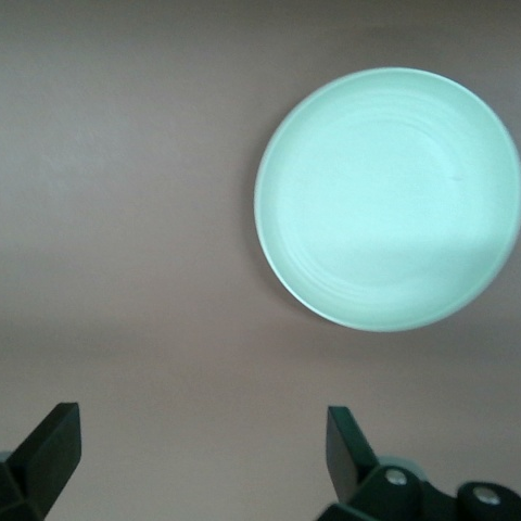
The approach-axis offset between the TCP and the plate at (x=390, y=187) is 22.9 cm.
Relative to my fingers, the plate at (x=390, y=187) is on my right.
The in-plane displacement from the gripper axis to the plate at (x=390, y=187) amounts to 15.4 cm right and 10.2 cm up.
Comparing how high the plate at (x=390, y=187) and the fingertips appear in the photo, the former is higher.
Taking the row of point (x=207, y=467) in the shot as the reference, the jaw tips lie above it.
